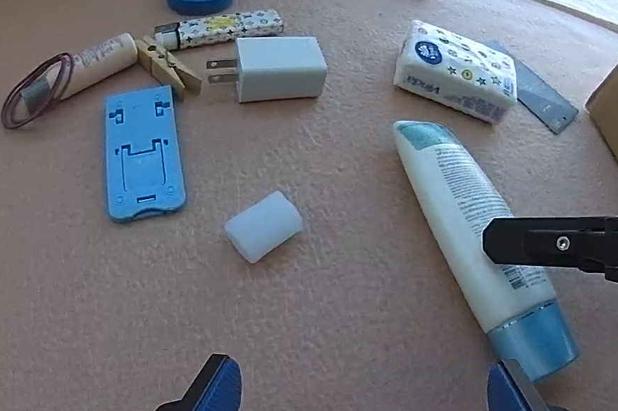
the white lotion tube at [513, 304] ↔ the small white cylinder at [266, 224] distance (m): 0.108
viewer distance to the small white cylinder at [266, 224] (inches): 7.0
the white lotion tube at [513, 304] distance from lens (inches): 6.8
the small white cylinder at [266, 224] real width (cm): 2.1
